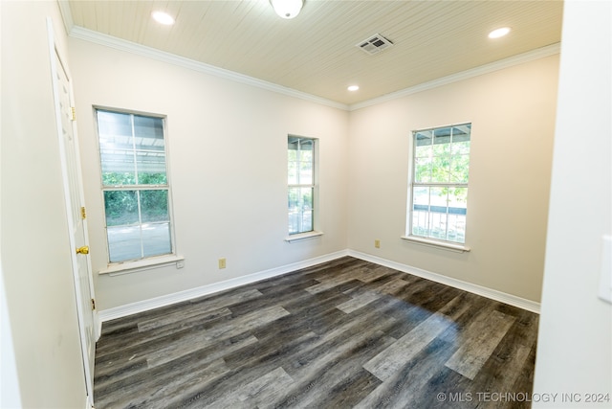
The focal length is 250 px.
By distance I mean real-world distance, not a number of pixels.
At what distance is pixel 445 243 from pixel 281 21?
320cm

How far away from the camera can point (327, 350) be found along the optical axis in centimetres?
206

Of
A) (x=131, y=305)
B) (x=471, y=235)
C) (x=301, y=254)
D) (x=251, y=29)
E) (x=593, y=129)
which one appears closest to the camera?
(x=593, y=129)

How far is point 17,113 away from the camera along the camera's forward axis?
75cm

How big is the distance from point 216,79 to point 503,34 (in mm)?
2935

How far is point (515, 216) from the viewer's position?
8.96ft

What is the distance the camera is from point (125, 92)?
2.39 m

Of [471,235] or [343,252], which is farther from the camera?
[343,252]

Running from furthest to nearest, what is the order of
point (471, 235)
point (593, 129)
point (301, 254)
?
point (301, 254), point (471, 235), point (593, 129)

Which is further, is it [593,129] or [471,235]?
[471,235]

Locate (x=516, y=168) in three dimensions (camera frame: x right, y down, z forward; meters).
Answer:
(2.31, -0.40, 2.70)

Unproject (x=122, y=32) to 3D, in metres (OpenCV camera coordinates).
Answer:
(-1.63, -1.53, 2.18)

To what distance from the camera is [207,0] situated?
1810mm

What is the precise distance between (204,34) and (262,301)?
277 centimetres

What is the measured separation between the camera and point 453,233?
330 centimetres

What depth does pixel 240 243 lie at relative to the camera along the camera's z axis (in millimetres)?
3230

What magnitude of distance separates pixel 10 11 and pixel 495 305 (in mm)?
4053

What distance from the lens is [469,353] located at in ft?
6.58

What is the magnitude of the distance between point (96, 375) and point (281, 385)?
1.34 meters

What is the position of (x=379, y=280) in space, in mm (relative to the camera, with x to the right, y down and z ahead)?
(1032, 1066, 3465)

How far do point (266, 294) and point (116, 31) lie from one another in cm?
301

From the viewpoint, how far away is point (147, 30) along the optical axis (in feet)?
7.11

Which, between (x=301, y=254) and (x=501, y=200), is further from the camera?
(x=301, y=254)
